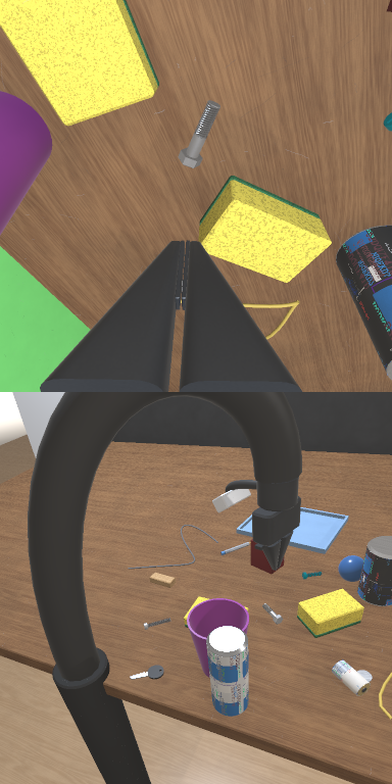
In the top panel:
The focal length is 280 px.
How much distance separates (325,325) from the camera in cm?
35.5

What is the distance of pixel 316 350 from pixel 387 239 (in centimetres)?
24.3

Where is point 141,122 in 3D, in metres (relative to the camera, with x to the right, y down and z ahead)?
(-0.040, -0.055, 0.207)

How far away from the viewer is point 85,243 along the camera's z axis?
0.286 m

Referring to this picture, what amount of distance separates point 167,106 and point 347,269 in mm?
211

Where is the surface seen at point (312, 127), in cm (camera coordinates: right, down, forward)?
(8.6, -5.1, 20.2)

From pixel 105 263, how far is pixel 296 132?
232 mm

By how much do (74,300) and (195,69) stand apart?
0.307 meters

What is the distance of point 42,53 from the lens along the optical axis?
16.1cm

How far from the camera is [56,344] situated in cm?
65.4

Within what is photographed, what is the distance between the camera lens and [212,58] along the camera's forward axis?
7.05 inches

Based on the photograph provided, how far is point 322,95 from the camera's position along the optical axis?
0.189 metres

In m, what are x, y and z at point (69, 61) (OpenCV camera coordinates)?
(-0.073, -0.077, 0.162)

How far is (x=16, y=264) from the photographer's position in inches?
24.01

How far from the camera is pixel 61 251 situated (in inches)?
11.61

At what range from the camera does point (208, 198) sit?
24.5cm

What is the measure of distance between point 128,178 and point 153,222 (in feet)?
0.169
